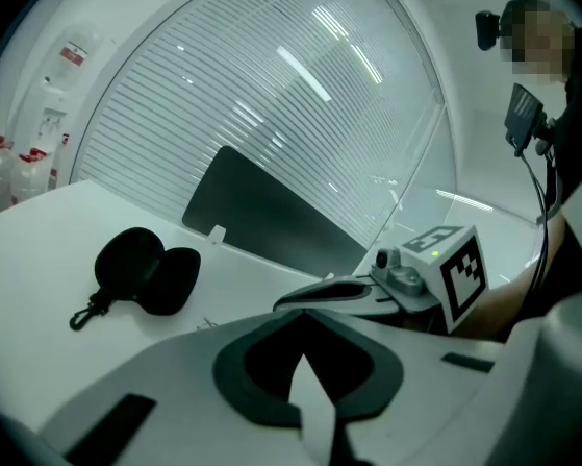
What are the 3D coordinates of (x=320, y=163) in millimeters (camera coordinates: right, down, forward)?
(98, -240, 506)

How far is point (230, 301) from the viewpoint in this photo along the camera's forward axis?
273 mm

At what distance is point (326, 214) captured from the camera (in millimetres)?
602

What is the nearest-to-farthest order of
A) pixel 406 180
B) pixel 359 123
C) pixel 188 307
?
pixel 188 307 < pixel 359 123 < pixel 406 180

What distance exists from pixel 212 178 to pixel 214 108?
186 millimetres

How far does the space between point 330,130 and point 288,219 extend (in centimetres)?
33.9

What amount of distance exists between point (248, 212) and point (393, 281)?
1.293 feet

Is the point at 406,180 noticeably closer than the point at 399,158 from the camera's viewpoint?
No

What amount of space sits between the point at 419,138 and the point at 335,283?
1.091m

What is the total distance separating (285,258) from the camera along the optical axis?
563mm

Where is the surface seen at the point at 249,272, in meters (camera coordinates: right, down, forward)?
(-0.113, 0.107, 0.412)

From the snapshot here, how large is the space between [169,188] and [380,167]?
0.811m

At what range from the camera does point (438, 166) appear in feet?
2.985

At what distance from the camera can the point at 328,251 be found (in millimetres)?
645

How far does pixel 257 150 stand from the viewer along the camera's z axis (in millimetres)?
413

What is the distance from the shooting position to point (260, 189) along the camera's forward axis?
422 mm

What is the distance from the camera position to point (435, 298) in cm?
8.2

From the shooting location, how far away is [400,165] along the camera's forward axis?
2.260 feet

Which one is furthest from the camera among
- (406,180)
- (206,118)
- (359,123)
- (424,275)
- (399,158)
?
(406,180)

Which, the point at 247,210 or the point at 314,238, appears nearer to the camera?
the point at 247,210

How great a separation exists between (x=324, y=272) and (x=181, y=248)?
573 mm

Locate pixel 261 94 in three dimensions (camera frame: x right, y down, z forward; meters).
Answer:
(-0.086, -0.382, 0.349)

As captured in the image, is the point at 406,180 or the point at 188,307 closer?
the point at 188,307
